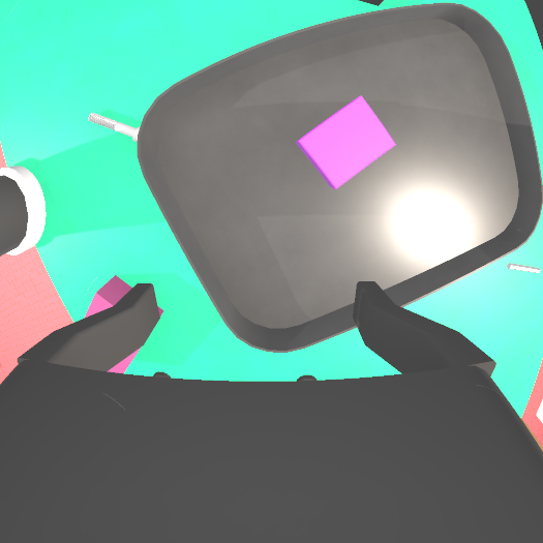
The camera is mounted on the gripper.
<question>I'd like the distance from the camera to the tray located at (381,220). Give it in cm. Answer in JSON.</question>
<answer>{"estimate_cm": 23.4}</answer>
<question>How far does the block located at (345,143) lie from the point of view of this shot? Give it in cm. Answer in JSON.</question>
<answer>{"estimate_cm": 19.0}</answer>
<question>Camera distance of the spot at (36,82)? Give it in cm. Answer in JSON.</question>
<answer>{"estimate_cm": 17.7}</answer>
